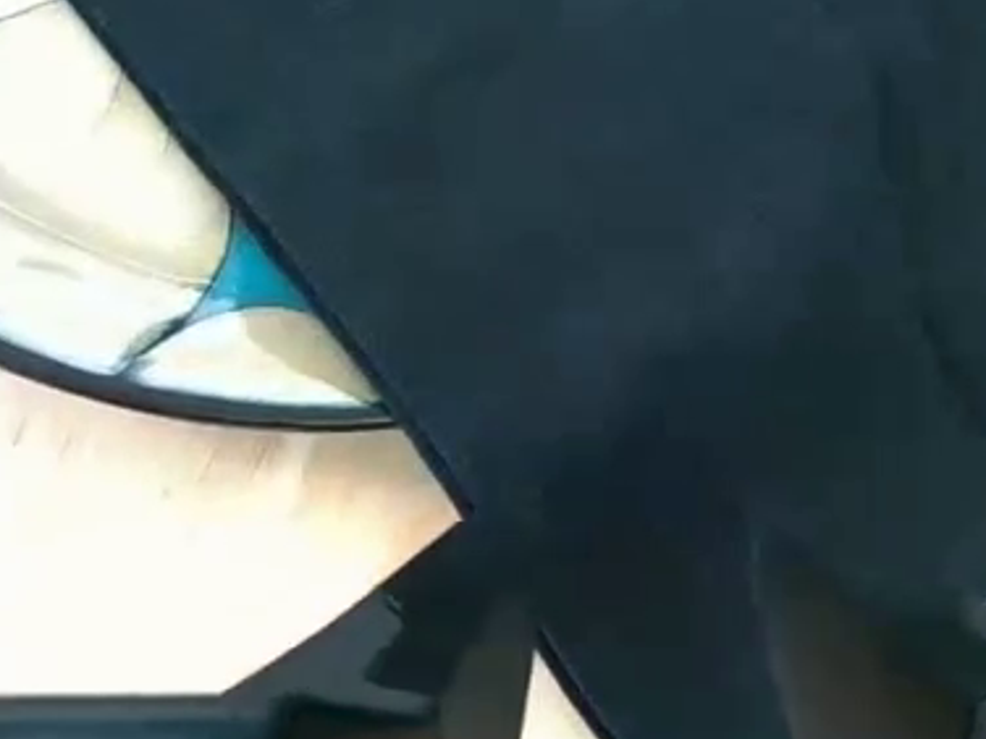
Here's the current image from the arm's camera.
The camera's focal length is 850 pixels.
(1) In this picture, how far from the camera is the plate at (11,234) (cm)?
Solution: Close to 12.6cm.
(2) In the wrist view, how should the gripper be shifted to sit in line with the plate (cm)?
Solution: Approximately 9.4cm to the left and 3.2cm up.
